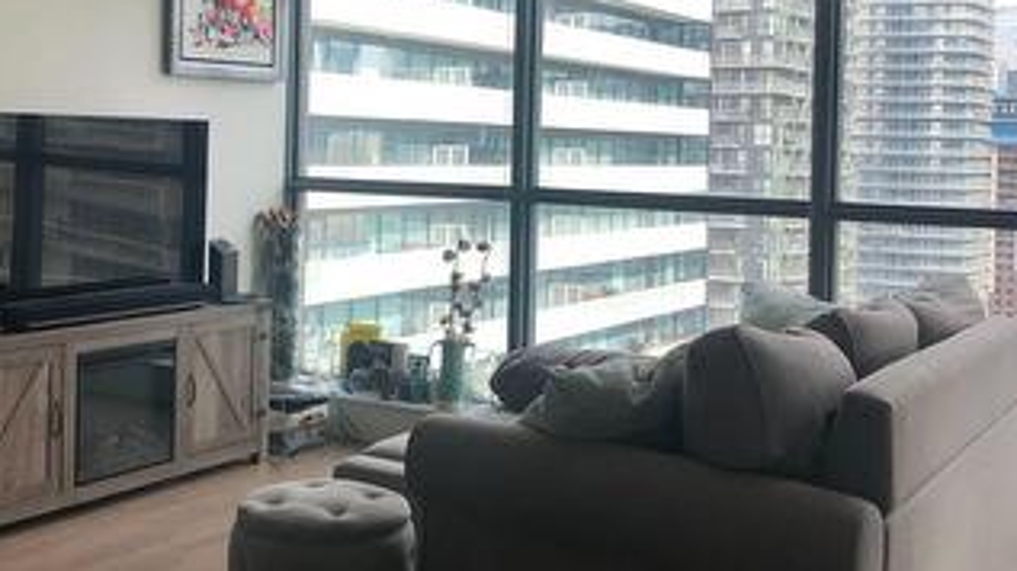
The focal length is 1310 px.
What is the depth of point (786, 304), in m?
3.998
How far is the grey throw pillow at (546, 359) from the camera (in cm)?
333.5
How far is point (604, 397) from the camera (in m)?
2.773
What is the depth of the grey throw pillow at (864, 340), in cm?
308.6
